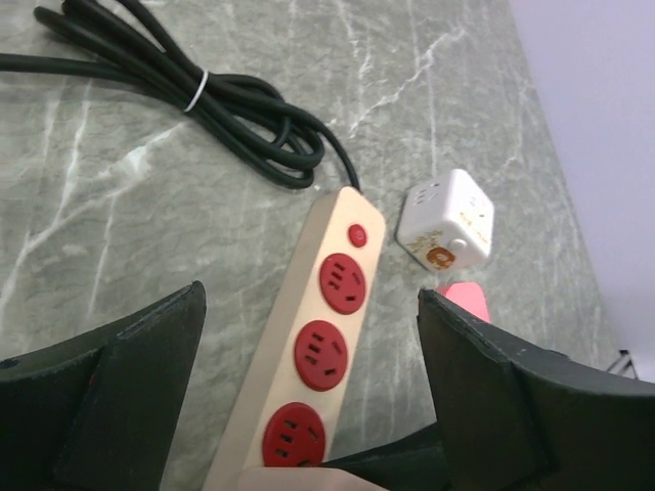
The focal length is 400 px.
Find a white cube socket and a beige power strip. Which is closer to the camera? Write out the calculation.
White cube socket: at (444, 230), depth ~ 29.8 cm
Beige power strip: at (288, 406), depth ~ 19.0 cm
Depths: 19.0 < 29.8
Answer: beige power strip
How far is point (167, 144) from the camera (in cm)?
21.8
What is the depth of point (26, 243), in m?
0.17
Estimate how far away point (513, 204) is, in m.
0.51
